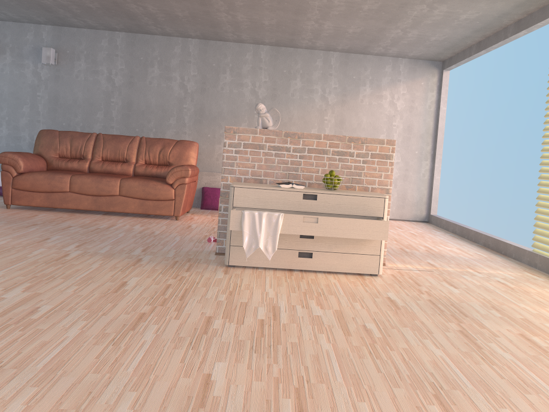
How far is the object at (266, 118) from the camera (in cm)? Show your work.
Edges: (261, 103), (261, 128)
Physical size ≈ 21.1 cm
Apparent size = 128 − 103 = 25 px
Focal length ≈ 530 px
Depth = focal length × physical size / apparent size = 530 × 21.1 / 25 = 447.3 cm
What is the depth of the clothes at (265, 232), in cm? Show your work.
Edges: (268, 211), (268, 260)
Physical size ≈ 34.3 cm
Apparent size = 260 − 211 = 49 px
Depth = focal length × physical size / apparent size = 530 × 34.3 / 49 = 371.0 cm
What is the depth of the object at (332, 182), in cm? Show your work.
Edges: (322, 179), (343, 179)
Physical size ≈ 16.7 cm
Apparent size = 343 − 322 = 21 px
Depth = focal length × physical size / apparent size = 530 × 16.7 / 21 = 421.5 cm
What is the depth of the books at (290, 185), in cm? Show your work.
Edges: (278, 184), (305, 186)
Physical size ≈ 21.1 cm
Apparent size = √((305 − 278)² + (186 − 184)²) = 27 px
Depth = focal length × physical size / apparent size = 530 × 21.1 / 27 = 414.2 cm
